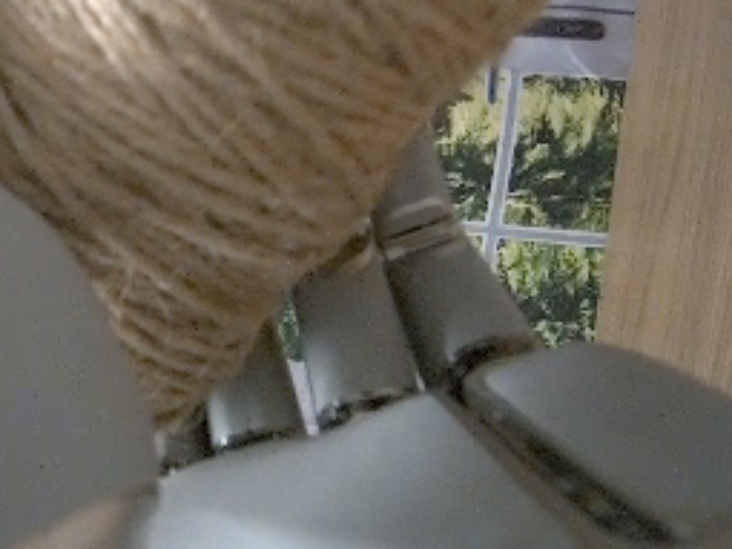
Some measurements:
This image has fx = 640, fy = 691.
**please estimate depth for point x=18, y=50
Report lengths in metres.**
I'd say 0.067 metres.

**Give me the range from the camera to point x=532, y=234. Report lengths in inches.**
The camera is 23.1 inches from point x=532, y=234.

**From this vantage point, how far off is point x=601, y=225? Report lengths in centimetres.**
The depth is 59.8 centimetres.

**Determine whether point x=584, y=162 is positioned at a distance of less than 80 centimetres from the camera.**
yes

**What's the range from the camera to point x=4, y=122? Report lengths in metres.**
0.069 metres from the camera.

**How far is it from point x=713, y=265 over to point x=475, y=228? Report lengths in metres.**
0.157 metres

